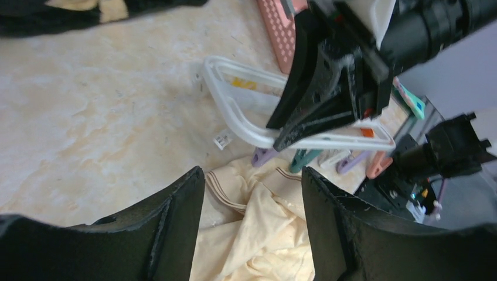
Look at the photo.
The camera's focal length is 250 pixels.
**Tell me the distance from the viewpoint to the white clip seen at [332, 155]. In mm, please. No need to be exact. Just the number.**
411

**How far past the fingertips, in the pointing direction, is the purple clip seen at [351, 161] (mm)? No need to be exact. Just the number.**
175

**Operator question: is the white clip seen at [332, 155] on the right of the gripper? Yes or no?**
Yes

